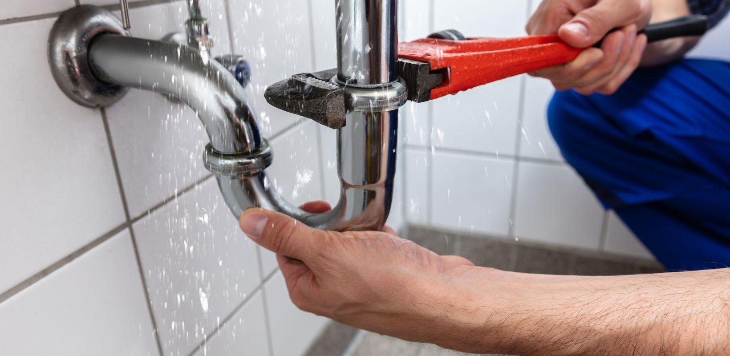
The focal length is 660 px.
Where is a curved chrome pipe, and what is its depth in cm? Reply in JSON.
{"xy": [182, 85], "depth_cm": 36.1}
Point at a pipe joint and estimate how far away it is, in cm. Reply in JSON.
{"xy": [238, 161], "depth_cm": 37.7}
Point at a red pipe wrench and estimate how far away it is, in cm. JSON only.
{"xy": [499, 57], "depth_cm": 42.7}
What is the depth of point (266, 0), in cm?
50.6
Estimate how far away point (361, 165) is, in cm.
38.2
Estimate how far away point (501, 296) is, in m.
0.44
